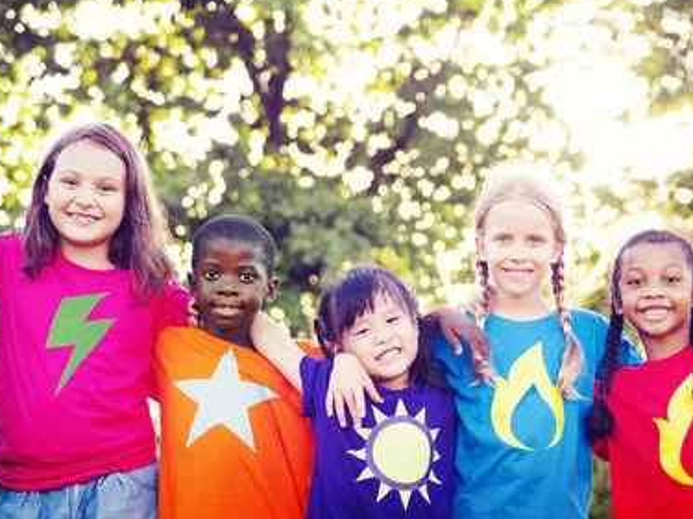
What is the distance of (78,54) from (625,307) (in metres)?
5.71

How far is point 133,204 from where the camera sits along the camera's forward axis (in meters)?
3.48

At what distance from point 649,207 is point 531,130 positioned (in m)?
1.46

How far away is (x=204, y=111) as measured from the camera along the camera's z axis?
8029 millimetres

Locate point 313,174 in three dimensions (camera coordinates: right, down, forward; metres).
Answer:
(-0.28, -0.71, 8.19)

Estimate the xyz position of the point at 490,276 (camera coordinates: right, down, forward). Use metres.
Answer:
(0.52, 0.06, 3.53)

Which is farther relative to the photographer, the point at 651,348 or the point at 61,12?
the point at 61,12

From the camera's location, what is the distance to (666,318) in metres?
3.25

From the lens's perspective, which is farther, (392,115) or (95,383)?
(392,115)

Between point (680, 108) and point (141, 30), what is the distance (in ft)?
16.0

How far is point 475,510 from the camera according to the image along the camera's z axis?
312 cm

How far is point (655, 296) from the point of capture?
10.7 ft

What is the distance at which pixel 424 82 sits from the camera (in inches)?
329

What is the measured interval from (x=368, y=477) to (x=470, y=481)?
334 mm

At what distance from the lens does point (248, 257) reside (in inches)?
135

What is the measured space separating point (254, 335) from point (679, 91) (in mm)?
6368

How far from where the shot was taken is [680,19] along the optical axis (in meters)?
8.81

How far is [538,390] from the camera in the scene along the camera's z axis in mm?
3231

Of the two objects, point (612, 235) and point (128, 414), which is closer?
point (128, 414)

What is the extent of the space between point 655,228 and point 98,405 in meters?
2.00

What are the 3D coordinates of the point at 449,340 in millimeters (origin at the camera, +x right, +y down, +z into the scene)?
(351, 275, 3298)
